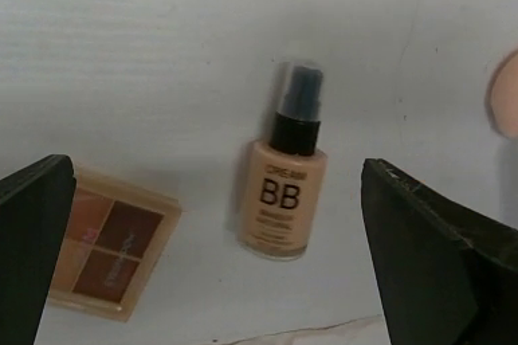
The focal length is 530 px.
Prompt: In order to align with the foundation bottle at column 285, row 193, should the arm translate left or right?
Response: right

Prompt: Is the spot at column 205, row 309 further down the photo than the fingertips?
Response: yes

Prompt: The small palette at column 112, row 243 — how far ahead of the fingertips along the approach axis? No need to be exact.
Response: 0.03 m

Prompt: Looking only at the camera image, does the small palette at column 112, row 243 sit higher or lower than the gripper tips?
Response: lower

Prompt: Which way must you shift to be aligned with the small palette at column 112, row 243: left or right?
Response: left

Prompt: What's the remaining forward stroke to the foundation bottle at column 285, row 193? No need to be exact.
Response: 0.05 m

